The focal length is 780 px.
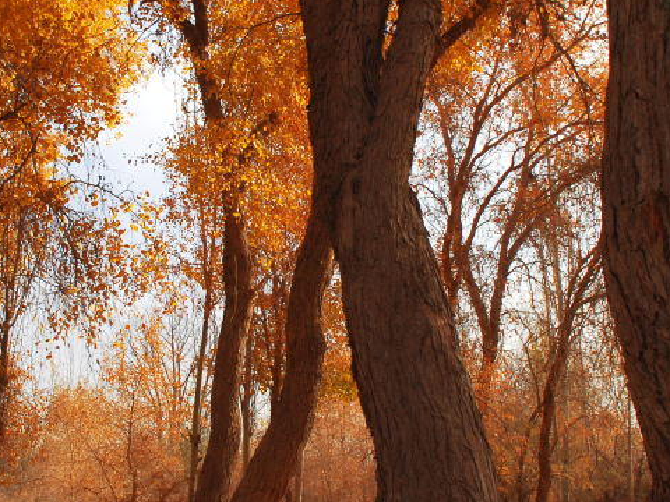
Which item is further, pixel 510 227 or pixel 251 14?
pixel 510 227

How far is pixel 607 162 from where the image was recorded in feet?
8.92

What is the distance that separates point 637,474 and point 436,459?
892 inches

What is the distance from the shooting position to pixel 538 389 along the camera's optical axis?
18825 millimetres

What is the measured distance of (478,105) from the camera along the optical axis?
17250 mm

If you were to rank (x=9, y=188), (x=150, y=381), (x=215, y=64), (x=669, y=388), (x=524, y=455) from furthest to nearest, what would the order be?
(x=150, y=381), (x=524, y=455), (x=9, y=188), (x=215, y=64), (x=669, y=388)

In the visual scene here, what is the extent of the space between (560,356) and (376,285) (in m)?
11.2

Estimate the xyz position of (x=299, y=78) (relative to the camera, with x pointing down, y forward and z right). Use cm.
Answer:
(-196, 873, -41)

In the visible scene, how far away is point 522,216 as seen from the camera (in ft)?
54.5

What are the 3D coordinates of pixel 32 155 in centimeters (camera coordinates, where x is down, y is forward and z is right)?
(-136, 1072, -428)

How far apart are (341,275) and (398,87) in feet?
3.80

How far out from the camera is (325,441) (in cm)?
2753

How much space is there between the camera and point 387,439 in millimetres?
3989

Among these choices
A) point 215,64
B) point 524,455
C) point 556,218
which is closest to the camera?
point 215,64

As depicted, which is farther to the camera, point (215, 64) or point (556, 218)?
point (556, 218)

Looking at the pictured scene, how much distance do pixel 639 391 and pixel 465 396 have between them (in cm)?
156

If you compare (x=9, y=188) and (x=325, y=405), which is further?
(x=325, y=405)

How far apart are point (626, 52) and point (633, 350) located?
1012 mm

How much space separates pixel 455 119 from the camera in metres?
17.9

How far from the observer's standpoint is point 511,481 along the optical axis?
58.1 ft

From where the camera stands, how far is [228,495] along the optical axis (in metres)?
9.38

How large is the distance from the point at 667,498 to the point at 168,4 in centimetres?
866

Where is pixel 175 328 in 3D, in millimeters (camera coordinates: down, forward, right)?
(1985, 19980, -4146)
